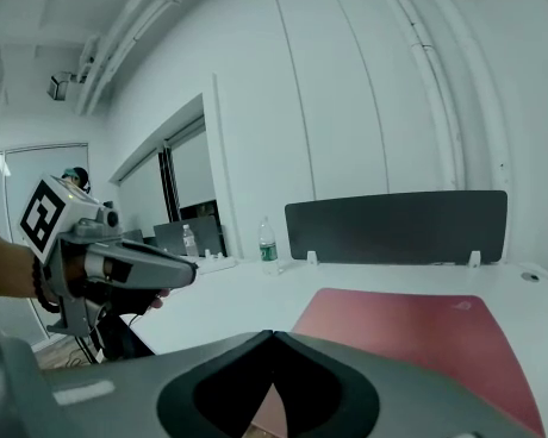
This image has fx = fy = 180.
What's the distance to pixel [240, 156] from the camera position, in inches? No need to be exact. 36 in
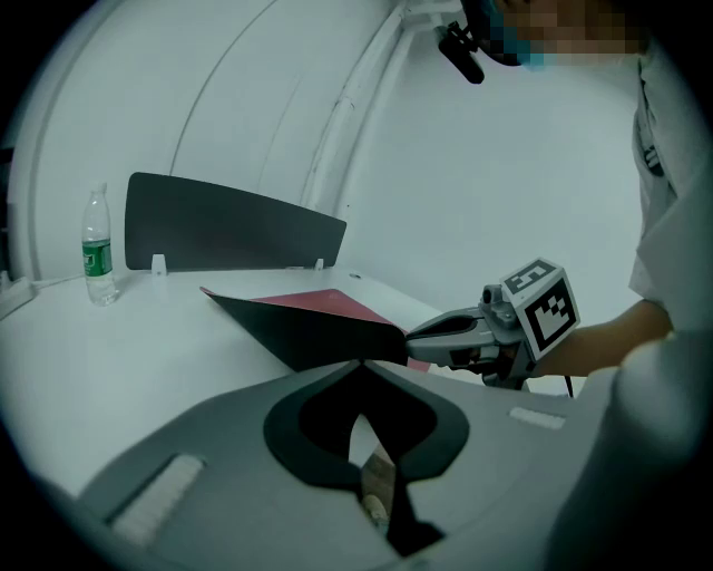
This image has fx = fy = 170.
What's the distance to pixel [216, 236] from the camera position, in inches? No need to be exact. 15 in
